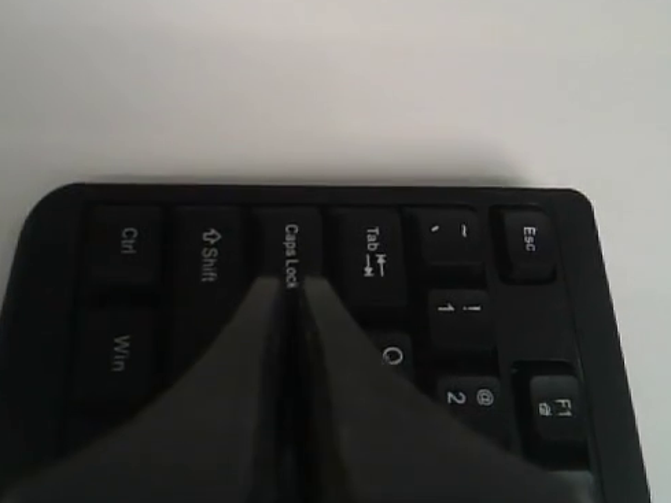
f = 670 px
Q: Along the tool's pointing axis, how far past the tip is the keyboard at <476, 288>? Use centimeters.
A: 3.5
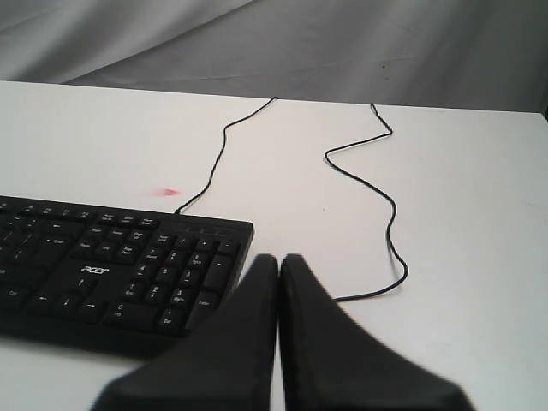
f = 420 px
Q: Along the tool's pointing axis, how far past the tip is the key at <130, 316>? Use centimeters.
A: 15.2
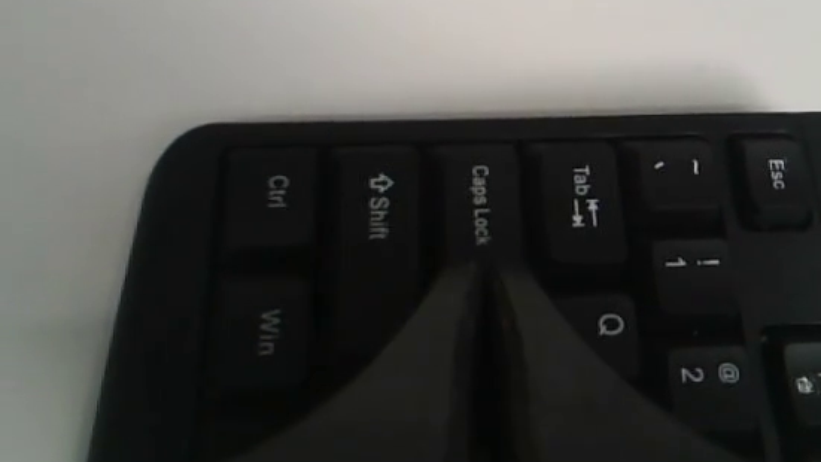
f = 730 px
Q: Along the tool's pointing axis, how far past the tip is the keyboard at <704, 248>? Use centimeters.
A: 1.7
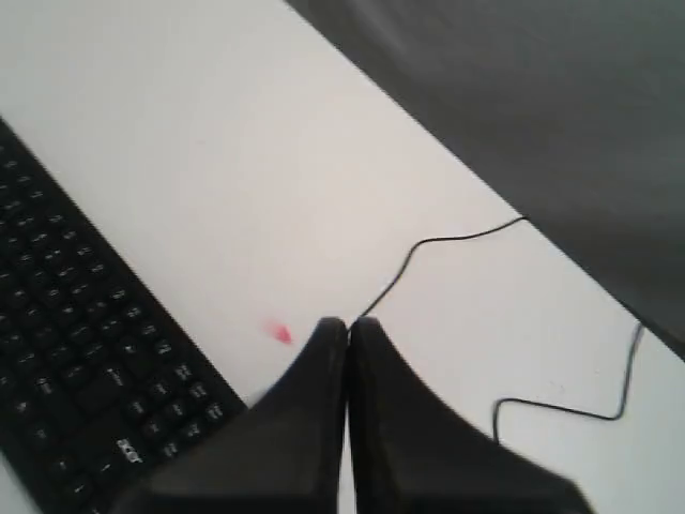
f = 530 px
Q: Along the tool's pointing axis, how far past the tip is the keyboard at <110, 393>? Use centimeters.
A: 21.9
